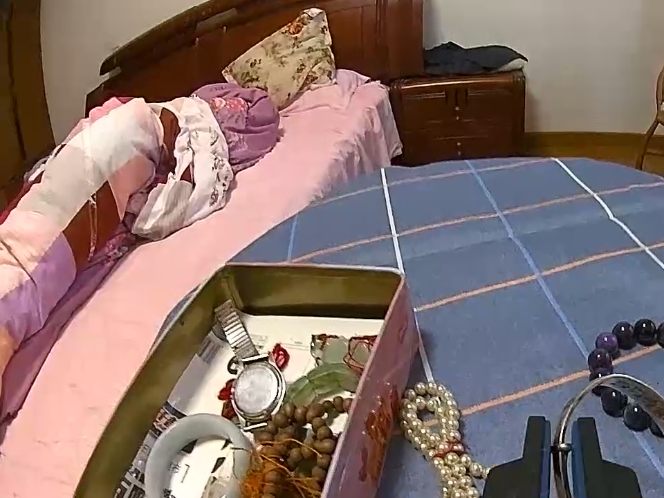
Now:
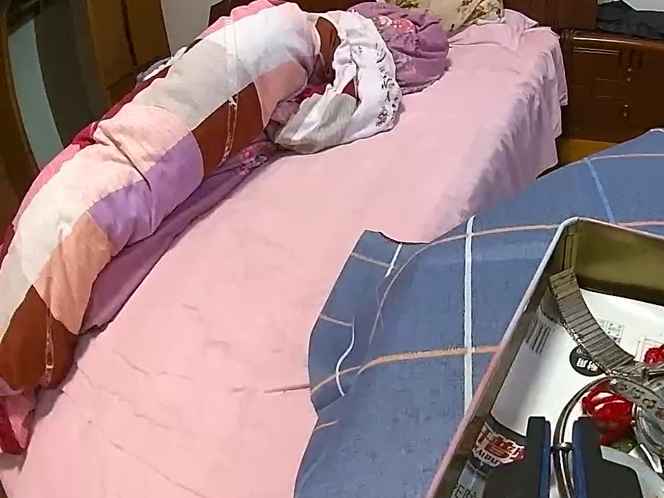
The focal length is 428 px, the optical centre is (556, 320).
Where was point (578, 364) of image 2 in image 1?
[231, 367]
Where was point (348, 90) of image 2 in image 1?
[185, 176]
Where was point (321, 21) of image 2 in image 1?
[164, 112]
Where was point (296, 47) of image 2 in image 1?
[141, 142]
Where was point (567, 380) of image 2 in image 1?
[221, 378]
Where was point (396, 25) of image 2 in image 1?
[229, 105]
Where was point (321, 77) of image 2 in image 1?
[166, 165]
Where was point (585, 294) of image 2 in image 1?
[247, 318]
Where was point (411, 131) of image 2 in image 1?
[239, 206]
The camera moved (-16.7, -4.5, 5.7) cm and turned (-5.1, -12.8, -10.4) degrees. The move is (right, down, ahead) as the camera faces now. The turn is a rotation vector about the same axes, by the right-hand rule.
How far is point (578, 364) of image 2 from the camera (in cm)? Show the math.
Match in image 1: (231, 367)
Lens distortion: too large to triangulate
Depth by eye ≈ 19.9 cm
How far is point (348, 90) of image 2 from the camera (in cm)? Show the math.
Match in image 1: (185, 176)
Lens distortion: too large to triangulate
Depth by eye ≈ 68.4 cm
